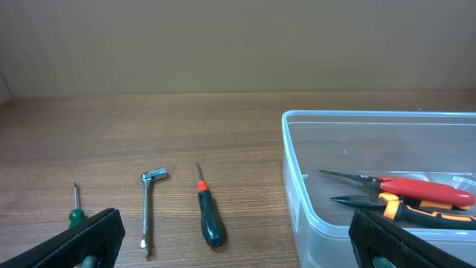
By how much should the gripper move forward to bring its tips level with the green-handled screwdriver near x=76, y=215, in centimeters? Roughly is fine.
about 14cm
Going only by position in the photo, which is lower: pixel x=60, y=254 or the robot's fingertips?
pixel x=60, y=254
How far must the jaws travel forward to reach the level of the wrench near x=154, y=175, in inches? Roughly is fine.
about 8in
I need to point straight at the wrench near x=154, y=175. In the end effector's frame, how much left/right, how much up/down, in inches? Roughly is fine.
left by 5in, down by 5in
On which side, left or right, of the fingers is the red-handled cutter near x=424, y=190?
right
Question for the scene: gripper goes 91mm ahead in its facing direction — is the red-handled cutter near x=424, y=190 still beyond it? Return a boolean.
true
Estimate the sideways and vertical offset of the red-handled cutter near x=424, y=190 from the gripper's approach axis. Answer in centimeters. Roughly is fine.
right by 23cm, down by 12cm
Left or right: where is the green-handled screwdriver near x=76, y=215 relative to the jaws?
left
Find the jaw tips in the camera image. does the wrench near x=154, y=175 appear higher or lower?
higher
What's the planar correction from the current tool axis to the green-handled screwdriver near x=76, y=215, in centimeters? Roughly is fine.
left by 19cm, down by 14cm
